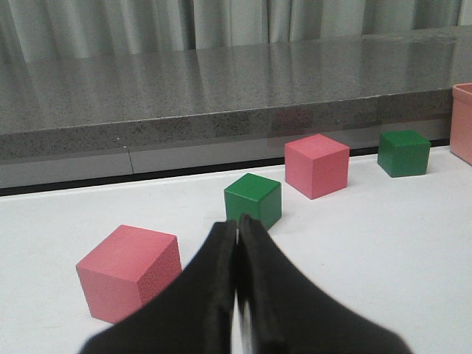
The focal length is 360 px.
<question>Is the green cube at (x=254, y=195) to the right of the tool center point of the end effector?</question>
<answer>Yep.</answer>
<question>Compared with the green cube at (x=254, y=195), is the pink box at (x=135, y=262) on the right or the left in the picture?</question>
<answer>left</answer>
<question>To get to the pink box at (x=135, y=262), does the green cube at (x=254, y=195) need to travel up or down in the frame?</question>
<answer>down</answer>
